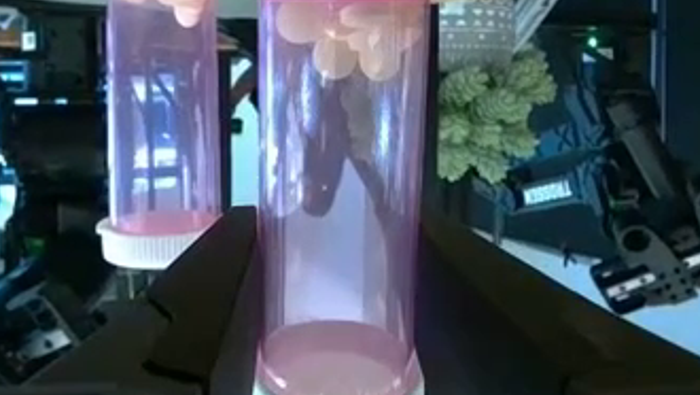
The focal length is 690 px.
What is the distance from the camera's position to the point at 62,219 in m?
0.479

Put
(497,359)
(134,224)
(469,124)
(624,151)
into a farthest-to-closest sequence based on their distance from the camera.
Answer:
(624,151), (469,124), (134,224), (497,359)

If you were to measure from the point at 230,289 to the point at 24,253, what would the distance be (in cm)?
46.0

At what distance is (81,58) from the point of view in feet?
1.607

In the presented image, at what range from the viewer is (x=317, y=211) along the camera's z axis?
90 millimetres

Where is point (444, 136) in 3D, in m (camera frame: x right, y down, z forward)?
(0.058, -0.039, 0.439)

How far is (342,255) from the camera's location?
9.1 cm

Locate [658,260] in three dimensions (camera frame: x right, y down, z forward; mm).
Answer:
(281, 55, 670)

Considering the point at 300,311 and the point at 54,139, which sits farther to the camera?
the point at 54,139

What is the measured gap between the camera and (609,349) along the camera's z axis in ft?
0.223

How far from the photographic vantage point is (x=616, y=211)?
0.746m

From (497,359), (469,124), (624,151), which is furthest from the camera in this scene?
(624,151)

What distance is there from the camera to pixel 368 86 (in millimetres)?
87

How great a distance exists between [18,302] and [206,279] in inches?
12.24

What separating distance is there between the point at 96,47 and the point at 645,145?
0.523m

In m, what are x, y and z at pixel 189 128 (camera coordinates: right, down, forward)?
(-0.033, -0.014, 0.139)

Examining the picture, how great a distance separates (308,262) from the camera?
0.091 m

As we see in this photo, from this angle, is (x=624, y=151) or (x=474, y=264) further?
(x=624, y=151)

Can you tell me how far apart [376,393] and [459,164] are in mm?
370

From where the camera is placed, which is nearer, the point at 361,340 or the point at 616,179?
the point at 361,340

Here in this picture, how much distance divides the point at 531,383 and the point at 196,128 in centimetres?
9.0

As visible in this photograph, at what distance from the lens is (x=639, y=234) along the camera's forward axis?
0.674 metres

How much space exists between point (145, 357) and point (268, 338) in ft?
0.109
